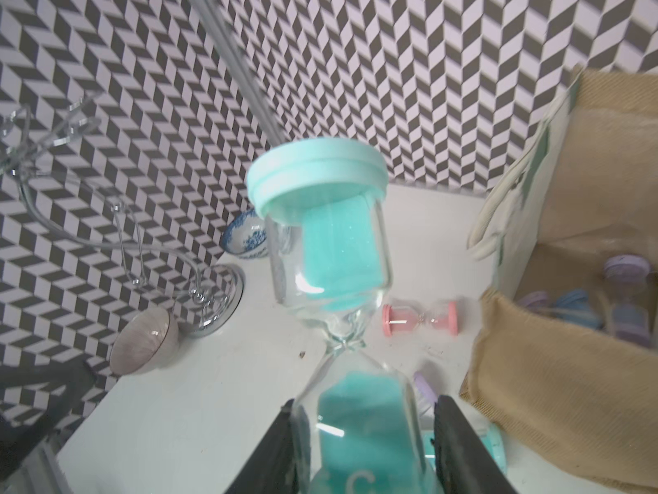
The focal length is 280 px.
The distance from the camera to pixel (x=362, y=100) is 48 cm.
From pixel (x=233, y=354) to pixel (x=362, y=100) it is 46 cm.
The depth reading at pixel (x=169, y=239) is 59 cm.
